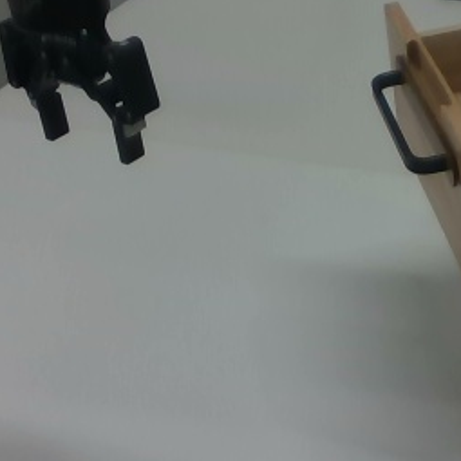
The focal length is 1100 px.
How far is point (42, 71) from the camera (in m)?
0.88
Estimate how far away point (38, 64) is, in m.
0.87
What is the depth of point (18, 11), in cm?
82.1
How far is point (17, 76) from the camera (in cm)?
91.0
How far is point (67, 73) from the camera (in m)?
0.85
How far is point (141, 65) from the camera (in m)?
0.83
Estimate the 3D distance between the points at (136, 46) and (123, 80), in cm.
2.8
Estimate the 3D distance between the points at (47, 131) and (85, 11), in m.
0.14
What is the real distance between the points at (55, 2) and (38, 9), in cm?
1.4
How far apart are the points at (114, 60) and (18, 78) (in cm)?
13.2
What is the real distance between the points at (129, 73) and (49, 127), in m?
0.13
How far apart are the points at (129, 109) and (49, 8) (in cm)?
9.4
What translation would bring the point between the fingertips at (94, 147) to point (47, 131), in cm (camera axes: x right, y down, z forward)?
-4.2, -1.5, 1.3
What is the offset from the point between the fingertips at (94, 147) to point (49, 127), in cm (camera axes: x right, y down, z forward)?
-4.1, -1.8, 1.4
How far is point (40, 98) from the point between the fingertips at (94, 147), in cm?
6.1
